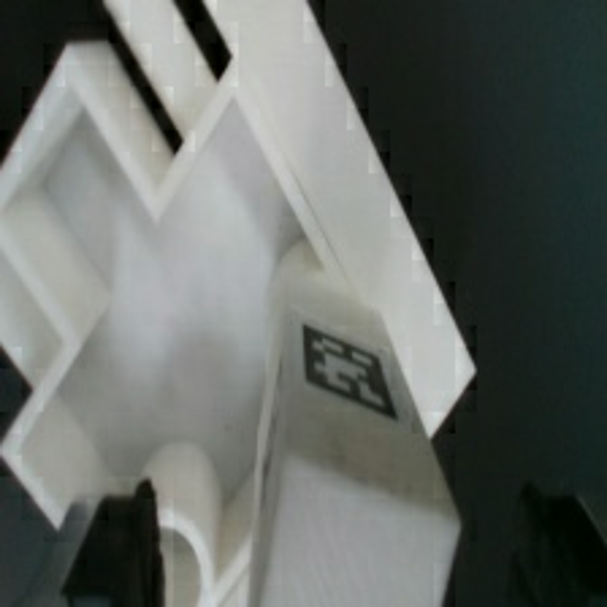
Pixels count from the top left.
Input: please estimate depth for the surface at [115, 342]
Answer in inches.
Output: 6.3 in
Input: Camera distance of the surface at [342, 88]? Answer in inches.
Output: 4.8 in
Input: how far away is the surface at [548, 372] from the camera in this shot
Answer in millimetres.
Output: 179 mm
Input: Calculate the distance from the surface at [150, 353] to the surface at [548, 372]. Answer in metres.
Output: 0.161 m
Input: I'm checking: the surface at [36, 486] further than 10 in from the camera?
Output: no
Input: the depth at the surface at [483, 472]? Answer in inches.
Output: 7.3 in
